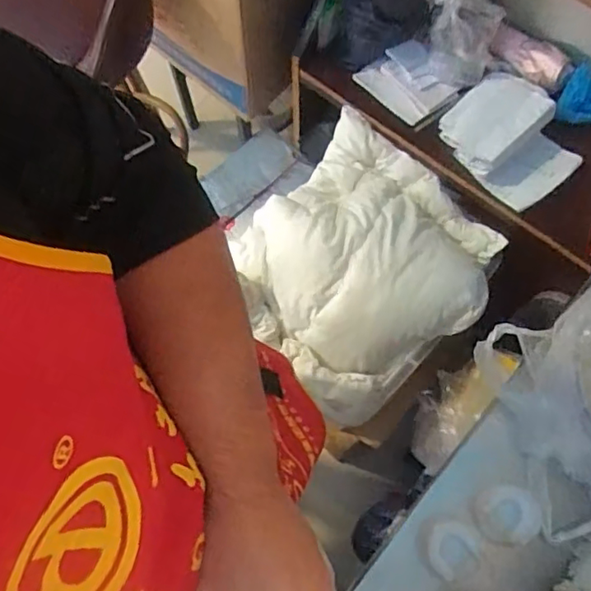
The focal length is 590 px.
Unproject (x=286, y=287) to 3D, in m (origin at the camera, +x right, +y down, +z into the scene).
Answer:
(-0.015, -0.013, 0.971)

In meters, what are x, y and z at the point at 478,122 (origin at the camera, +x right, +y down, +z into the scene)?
(0.308, -0.292, 1.000)

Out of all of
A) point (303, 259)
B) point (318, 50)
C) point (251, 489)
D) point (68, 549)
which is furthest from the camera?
point (318, 50)

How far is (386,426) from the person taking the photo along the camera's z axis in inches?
48.05

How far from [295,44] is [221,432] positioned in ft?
3.031

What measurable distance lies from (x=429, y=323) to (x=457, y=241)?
0.174m

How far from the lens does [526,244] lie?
3.391ft

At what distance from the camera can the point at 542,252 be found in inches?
41.03

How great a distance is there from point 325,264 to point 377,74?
1.319 feet

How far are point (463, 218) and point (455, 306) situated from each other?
18.4 cm

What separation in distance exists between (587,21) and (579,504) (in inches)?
28.68

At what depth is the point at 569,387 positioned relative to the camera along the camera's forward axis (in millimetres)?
623

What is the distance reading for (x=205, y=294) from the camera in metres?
0.420

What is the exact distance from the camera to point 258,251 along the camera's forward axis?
1.019 meters

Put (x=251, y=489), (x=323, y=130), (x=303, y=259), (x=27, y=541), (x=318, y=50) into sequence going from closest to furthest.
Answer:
1. (x=27, y=541)
2. (x=251, y=489)
3. (x=303, y=259)
4. (x=318, y=50)
5. (x=323, y=130)

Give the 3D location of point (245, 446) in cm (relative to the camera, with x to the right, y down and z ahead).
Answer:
(-3.3, 10.0, 39.3)

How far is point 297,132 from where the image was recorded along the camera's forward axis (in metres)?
1.338

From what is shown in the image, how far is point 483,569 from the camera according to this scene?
25.76 inches

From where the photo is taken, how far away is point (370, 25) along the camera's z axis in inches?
41.60

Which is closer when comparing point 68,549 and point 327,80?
point 68,549

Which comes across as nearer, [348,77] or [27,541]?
[27,541]

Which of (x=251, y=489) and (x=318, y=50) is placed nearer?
(x=251, y=489)

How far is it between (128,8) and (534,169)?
86.6 centimetres
